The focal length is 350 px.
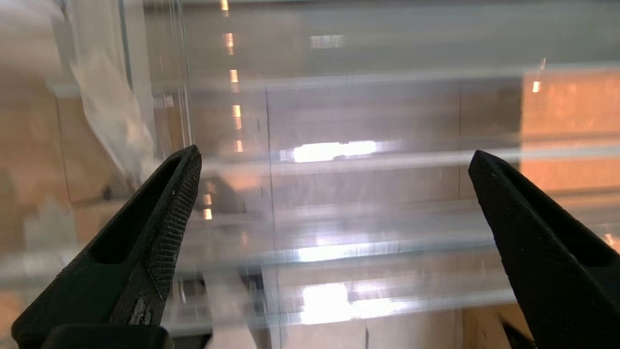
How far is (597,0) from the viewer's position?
11.59 inches

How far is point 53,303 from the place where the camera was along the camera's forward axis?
0.06 metres

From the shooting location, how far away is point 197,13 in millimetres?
276

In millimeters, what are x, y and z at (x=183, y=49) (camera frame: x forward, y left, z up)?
(282, 104, 102)

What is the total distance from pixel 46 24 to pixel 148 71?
0.09 metres

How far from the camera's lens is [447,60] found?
298 mm

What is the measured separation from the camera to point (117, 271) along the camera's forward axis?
0.226 ft

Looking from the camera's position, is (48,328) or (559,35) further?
(559,35)

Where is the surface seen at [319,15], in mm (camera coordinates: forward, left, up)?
(284, -7, 130)

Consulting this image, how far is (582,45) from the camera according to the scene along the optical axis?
30.3cm

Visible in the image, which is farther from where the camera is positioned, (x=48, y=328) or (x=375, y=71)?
(x=375, y=71)

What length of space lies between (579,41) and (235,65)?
0.979 ft

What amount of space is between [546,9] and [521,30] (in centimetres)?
2.6

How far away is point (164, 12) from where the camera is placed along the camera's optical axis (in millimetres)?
274

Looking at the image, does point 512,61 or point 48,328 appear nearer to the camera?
point 48,328

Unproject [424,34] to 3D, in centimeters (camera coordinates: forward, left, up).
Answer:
(29.2, -9.5, 11.7)

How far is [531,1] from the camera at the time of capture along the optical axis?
0.955 ft

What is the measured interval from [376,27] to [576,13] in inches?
6.86

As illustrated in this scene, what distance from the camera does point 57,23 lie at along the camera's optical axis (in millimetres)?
277

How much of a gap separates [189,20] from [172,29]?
16 mm

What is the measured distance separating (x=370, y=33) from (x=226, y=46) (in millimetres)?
120
